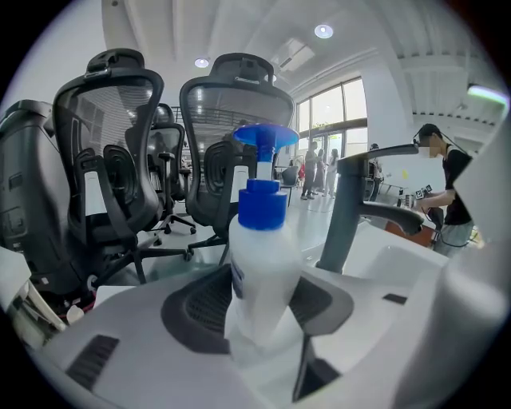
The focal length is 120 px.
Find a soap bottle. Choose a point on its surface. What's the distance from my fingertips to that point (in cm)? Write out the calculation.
Where the fingertips would meet: pixel (264, 260), depth ≈ 11.0 cm
Soap bottle: pixel (265, 253), depth ≈ 6.6 cm
Ahead = object depth − fingertip depth = 6.6 − 11.0 = -4.4 cm
Right of the fingertips ≈ -0.3 cm
Down from the fingertips ≈ -2.5 cm
Distance = √(ahead² + right² + down²) = √((-4.4)² + (-0.3)² + (-2.5)²) = 5.1 cm
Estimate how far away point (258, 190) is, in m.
0.075
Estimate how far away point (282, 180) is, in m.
2.426
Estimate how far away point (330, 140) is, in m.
3.822
